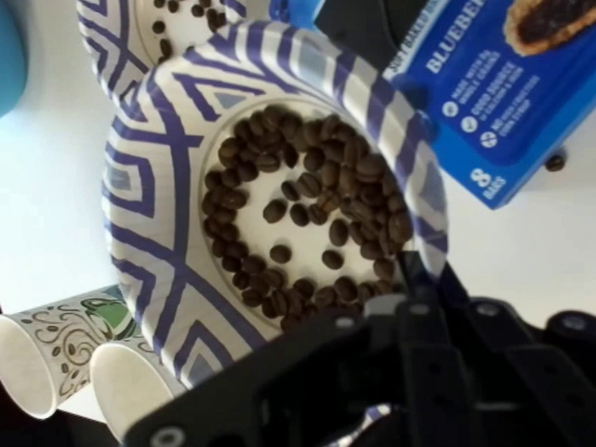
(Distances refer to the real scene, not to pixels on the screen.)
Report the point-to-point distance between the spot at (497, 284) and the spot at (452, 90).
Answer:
116 millimetres
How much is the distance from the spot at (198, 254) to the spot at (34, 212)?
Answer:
410 millimetres
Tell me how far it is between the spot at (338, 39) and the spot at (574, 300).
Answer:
183 millimetres
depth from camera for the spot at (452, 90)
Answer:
240 millimetres
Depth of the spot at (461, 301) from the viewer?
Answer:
134 millimetres
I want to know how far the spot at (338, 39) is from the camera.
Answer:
268 millimetres
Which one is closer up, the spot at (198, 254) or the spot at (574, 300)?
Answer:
the spot at (198, 254)
